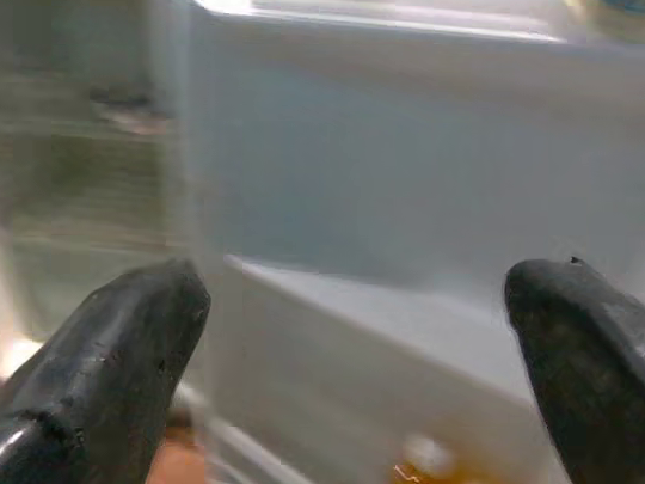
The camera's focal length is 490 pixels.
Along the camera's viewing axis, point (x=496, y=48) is 28.7cm out.
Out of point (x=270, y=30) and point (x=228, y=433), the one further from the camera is point (x=228, y=433).
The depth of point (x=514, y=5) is 26.8cm.
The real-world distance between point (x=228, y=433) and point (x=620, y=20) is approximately 57.9cm.
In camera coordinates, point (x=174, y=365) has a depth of 8.5cm.
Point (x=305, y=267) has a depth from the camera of 47.2cm.
